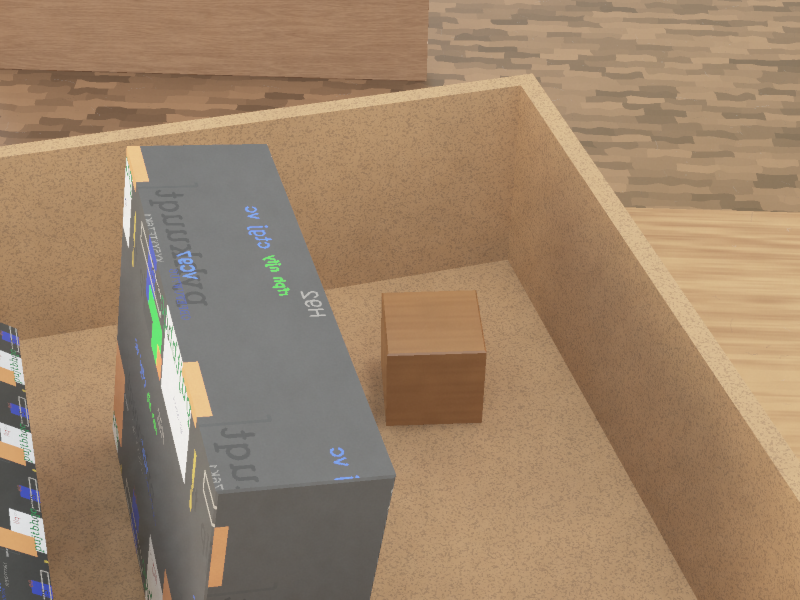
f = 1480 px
<question>Estimate, in the real 3D scene, the distance from the spot at pixel (306, 233) to the block near (432, 357). Answer in millimeters. Number only.</question>
<answer>126</answer>
<question>Estimate, in the real 3D scene, the distance from the spot at pixel (234, 509) to the box near (237, 392). Answer in millimeters. Number only.</question>
<answer>49</answer>
<question>Estimate, in the real 3D scene, the distance from the spot at pixel (162, 10) to the spot at pixel (746, 587). Answer in millimeters. Number only.</question>
<answer>2101</answer>
<question>Estimate, in the real 3D scene, the distance from the spot at pixel (196, 96) to the spot at pixel (787, 283). Answer in millimeters. Number only.</question>
<answer>1847</answer>
